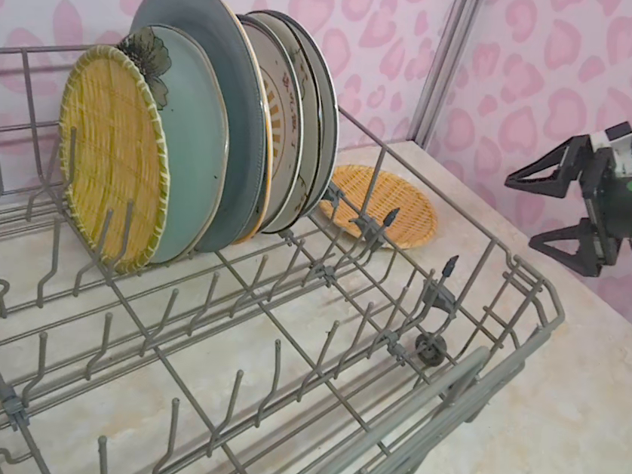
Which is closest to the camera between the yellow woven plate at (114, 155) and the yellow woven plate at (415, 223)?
The yellow woven plate at (114, 155).
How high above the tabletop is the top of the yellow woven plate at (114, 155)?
Around 18.5 centimeters.
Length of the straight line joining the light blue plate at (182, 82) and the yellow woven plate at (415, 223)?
Around 37.2 centimeters.
